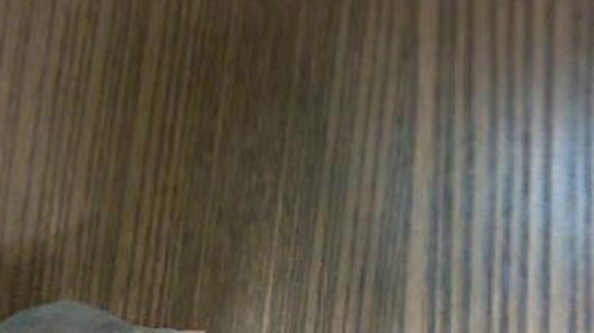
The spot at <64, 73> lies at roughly 12.4 centimeters from the camera.
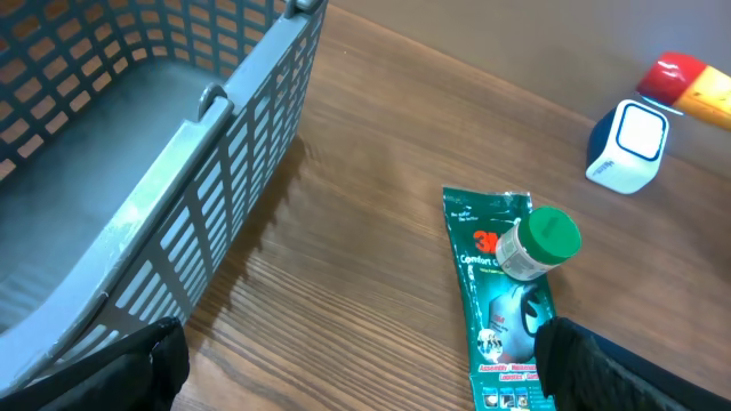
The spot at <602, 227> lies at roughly 56.5 centimeters from the camera.
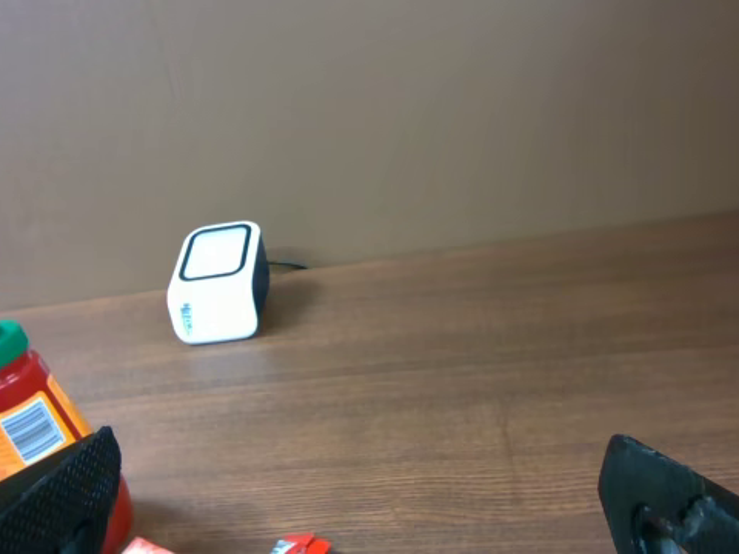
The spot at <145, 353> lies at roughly 51.8 centimeters from the camera.
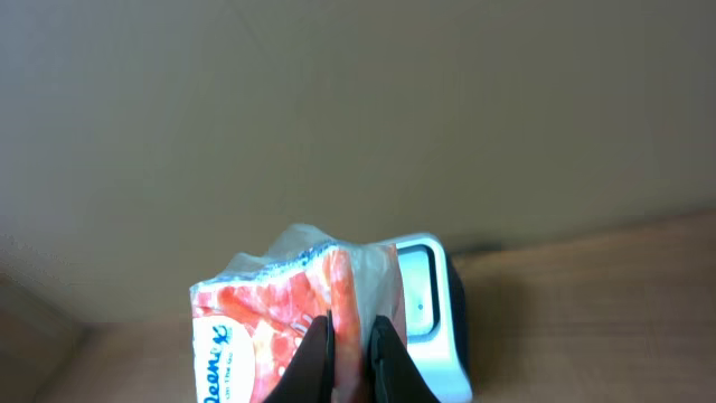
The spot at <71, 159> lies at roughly 43.8 centimeters from the camera.
